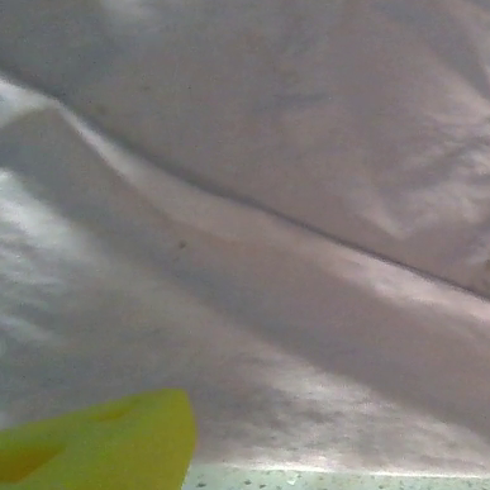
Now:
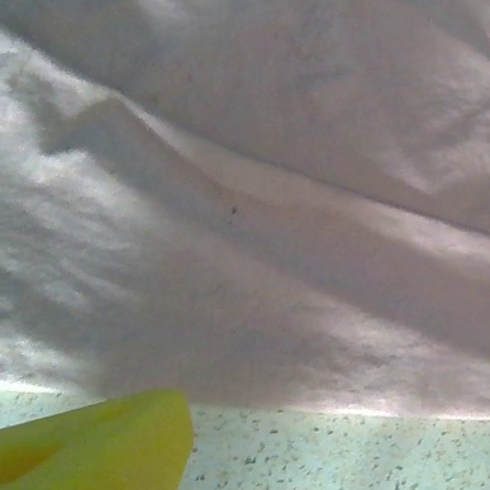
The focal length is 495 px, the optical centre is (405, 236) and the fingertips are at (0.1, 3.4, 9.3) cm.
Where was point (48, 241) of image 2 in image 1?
out of view
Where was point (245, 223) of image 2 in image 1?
[192, 260]
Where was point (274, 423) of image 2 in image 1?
[202, 476]
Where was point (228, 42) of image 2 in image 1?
[196, 50]
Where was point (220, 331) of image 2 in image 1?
[151, 381]
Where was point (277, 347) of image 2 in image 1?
[214, 400]
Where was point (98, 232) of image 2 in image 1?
[17, 263]
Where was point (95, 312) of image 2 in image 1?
[5, 356]
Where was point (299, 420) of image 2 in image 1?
[230, 473]
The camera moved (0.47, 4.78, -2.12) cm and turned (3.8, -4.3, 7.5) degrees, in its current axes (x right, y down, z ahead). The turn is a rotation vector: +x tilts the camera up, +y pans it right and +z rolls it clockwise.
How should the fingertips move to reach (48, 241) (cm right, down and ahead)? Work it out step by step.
Match in image 1: out of view, so can't triangulate
Depth by eye ≈ 22.8 cm
Right of the camera ≈ -16.7 cm
Down from the camera ≈ 0.2 cm
Offset = (right, down, depth) - fingertips = (-16.7, 0.2, 22.8) - (0.1, 3.4, 9.3) = (-16.8, -3.2, 13.5) cm
Would closing now pinch that exact spot? no
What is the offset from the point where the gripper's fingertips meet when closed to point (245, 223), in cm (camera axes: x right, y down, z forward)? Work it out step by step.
Match in image 1: (192, 260)
Lens distortion: small
With the camera's turn undone = (192, 260) rotated by (-3.8, 4.3, -7.5) degrees = (240, 317)
Parallax in y = 317 - 223 = 94 px
Pixels from centre = 317 - 236 = 81 px
Depth = (focal length · move down - pixels from centre · move ahead) / parallax = (495 · 4.78 - 81 · (-2.12)) / 94 = (2366.1 - (-171.72)) / 94 = 2537.82 / 94 = 27.0 cm
Right of the camera = (x - centre x) · depth / focal length = (245 - 405) · 27.0 / 495 = -8.7 cm
Down from the camera = (y - centre y) · depth / focal length = (223 - 236) · 27.0 / 495 = -0.7 cm
Offset = (right, down, depth) - fingertips = (-8.7, -0.7, 27.0) - (0.1, 3.4, 9.3) = (-8.8, -4.1, 17.7) cm
Would closing now pinch that exact spot? no
